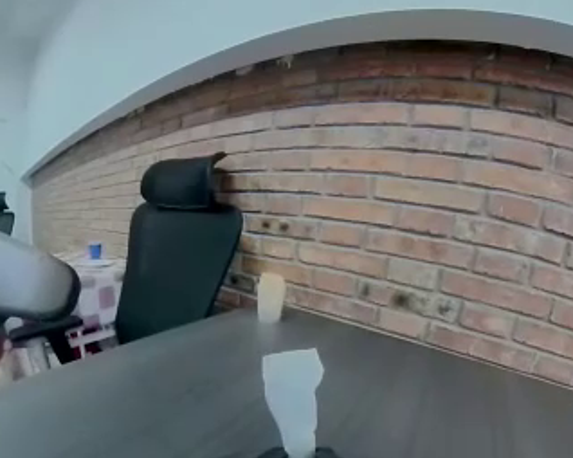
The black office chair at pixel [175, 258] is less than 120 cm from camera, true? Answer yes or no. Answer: Yes
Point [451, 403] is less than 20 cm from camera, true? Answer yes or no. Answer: No
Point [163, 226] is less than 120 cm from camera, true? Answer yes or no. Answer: Yes
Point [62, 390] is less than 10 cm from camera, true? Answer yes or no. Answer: No
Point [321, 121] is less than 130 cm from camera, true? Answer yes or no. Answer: Yes
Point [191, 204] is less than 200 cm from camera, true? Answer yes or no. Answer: Yes
